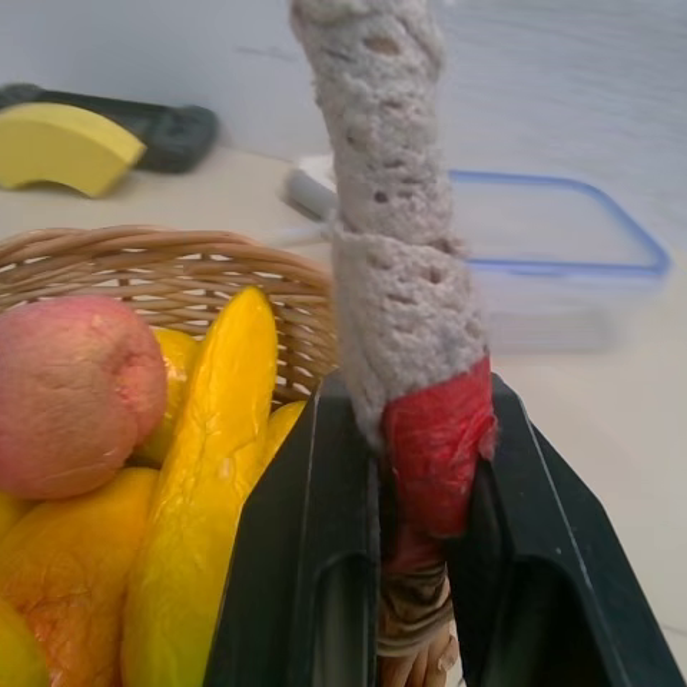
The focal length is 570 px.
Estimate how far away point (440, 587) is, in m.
0.076
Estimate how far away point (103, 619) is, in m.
0.147
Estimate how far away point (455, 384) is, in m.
0.061
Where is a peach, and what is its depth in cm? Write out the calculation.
Position in the image: (56, 390)
Edge pixels: (55, 299), (55, 497)
Span in the image = 497 - 299 = 198 px
Real span ~ 6.1 cm
Distance = focal length * real span / span in the image = 570 * 6.1 / 198 = 17.6 cm
